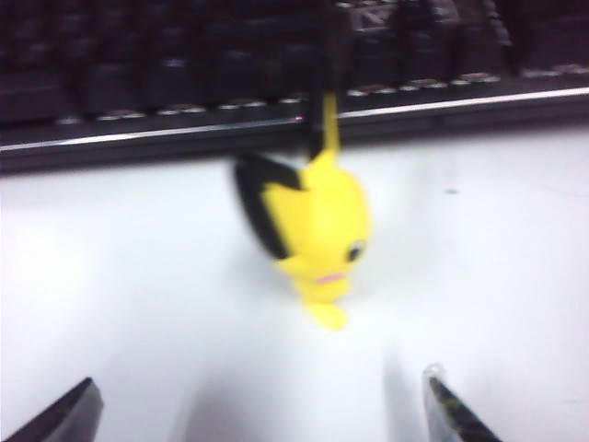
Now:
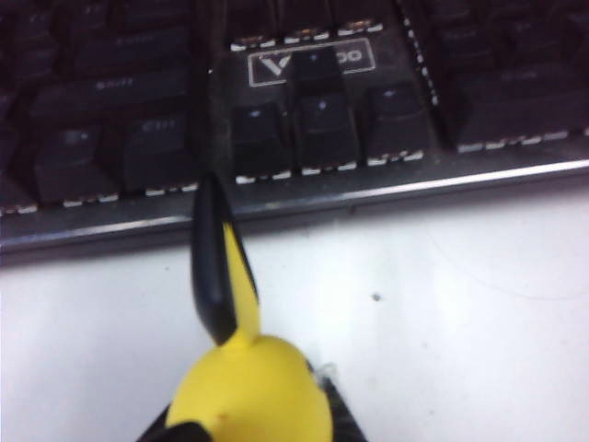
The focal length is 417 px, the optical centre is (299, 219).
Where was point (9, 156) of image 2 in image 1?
[188, 67]
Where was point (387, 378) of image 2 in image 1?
[461, 243]
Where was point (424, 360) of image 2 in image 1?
[490, 233]
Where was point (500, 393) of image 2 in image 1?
[549, 256]
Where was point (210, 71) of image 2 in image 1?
[326, 19]
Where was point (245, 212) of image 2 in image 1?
[357, 115]
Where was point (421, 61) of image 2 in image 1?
[496, 15]
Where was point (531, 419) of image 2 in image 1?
[574, 274]
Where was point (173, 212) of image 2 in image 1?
[299, 114]
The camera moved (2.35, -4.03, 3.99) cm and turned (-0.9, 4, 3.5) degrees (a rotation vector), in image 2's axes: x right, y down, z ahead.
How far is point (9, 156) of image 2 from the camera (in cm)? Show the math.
Same point in image 1: (188, 67)
Lens distortion: small
With the camera's turn undone = (188, 67) rotated by (0.9, -4, -3.5) degrees = (146, 64)
Shift in x = 146 - 9 = 137 px
Pixels from centre = 146 - 299 = -153 px
Depth = (focal length × move right - pixels from centre × move ahead) / shift = (417 × 2.35 - (-153) × 3.99) / 137 = (979.95 - (-610.47)) / 137 = 1590.42 / 137 = 11.6 cm
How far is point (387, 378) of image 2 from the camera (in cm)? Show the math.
Same point in image 1: (461, 243)
Lens distortion: small
With the camera's turn undone = (461, 243) rotated by (0.9, -4, -3.5) degrees = (429, 227)
Shift in y = 227 - 378 = -151 px
Pixels from centre = 227 - 219 = 8 px
Depth = (focal length × move down - pixels from centre × move ahead) / shift = (417 × (-4.03) - 8 × 3.99) / (-151) = (-1680.51 - 31.92) / (-151) = -1712.43 / (-151) = 11.3 cm
